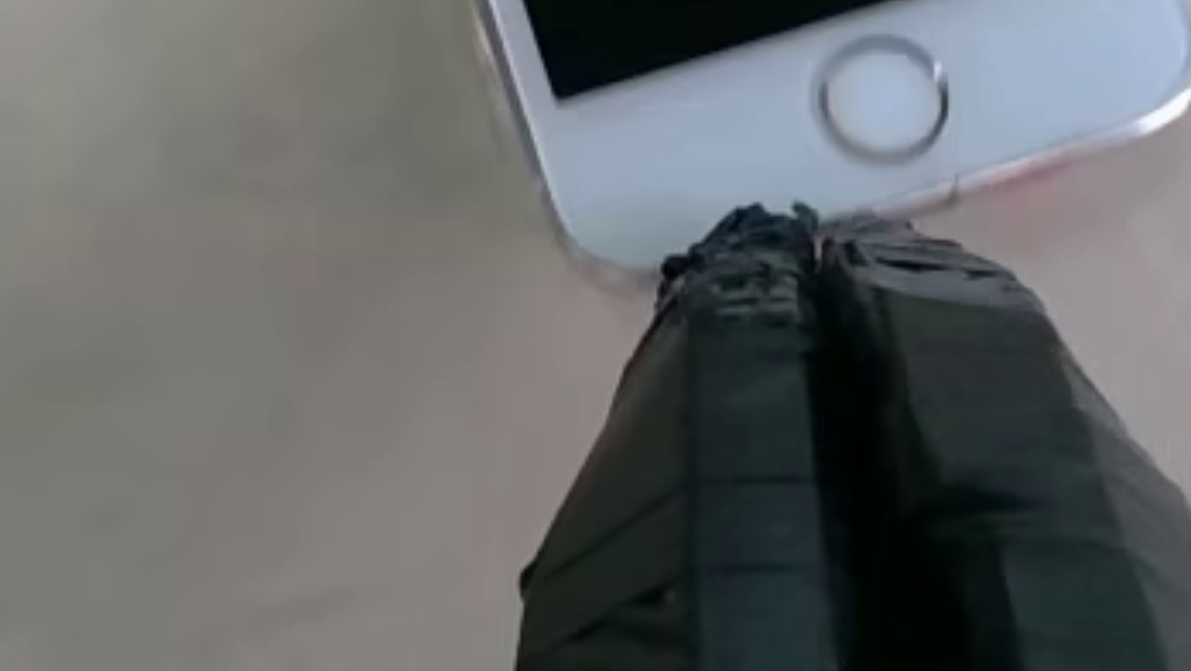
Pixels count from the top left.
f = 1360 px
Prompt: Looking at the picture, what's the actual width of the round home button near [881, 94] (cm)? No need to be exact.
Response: 1 centimeter

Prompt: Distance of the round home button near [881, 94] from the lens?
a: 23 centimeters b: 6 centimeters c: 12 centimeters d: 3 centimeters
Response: c

